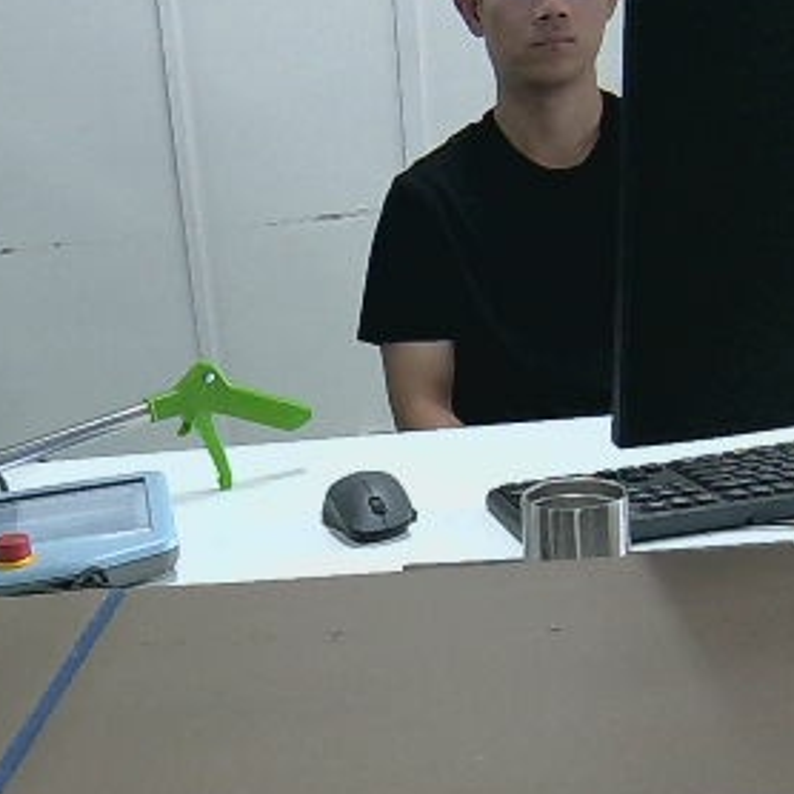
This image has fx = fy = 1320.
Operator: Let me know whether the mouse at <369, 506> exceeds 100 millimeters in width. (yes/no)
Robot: no
